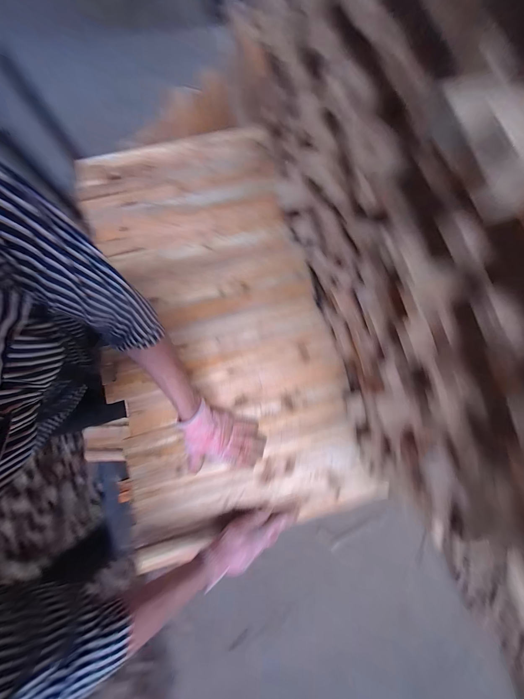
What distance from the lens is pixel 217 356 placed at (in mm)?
527

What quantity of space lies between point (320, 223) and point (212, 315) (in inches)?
11.87

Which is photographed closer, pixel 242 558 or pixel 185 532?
pixel 242 558

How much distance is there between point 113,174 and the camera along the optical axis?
614 millimetres

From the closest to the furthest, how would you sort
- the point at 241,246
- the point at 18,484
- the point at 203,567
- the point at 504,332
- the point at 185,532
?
1. the point at 504,332
2. the point at 203,567
3. the point at 185,532
4. the point at 241,246
5. the point at 18,484

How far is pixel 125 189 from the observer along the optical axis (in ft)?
2.003

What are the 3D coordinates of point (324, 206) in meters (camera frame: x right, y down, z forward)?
(0.118, -0.268, 0.441)

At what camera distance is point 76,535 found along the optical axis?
4.132ft

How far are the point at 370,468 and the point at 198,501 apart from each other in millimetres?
368

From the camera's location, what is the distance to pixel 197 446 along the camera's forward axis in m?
0.447

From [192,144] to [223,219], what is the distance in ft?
0.806

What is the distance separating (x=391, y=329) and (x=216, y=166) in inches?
24.69

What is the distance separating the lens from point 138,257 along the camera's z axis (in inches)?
22.25

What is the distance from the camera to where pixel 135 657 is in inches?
52.31

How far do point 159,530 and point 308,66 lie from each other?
0.880 m

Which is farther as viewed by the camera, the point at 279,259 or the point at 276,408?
the point at 279,259

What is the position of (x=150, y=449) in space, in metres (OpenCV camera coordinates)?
(-0.235, 0.210, 0.496)

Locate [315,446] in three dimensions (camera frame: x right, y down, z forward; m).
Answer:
(0.115, 0.208, 0.506)

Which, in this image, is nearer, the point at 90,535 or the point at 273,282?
the point at 273,282

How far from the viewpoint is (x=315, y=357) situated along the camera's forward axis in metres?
0.531

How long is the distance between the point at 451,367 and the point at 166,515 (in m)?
0.554

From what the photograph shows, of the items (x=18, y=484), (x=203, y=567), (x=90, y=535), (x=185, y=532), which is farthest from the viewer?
(x=90, y=535)

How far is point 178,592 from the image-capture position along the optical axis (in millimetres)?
345
